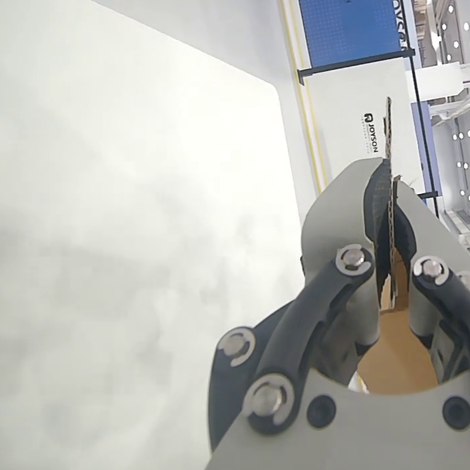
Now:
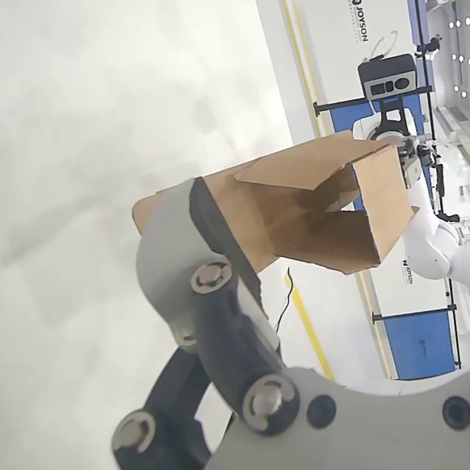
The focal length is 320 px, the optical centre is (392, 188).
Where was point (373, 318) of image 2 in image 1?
hidden
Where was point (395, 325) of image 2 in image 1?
hidden
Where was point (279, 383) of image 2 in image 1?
on the gripper
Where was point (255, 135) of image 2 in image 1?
[270, 237]
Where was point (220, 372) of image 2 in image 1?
on the gripper
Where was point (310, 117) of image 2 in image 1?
hidden
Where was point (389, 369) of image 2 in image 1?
out of view
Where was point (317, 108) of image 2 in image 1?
hidden
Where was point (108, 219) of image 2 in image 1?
[131, 309]
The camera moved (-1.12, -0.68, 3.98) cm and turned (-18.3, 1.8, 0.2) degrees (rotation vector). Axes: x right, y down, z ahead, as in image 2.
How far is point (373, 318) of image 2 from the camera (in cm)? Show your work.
Same point in image 1: hidden, so can't triangulate
Depth ≈ 440.5 cm
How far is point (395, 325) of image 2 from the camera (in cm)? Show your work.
Same point in image 1: hidden, so can't triangulate
Depth ≈ 430.1 cm
